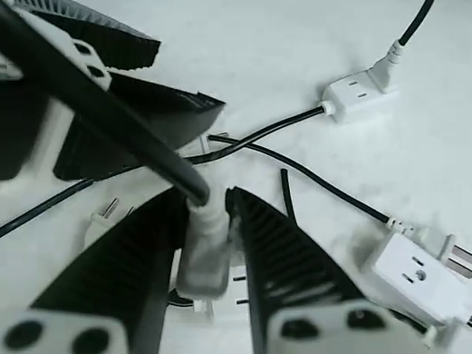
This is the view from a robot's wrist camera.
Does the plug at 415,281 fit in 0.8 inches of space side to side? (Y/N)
N
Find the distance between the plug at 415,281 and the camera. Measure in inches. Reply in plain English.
Roughly 8.6 inches.
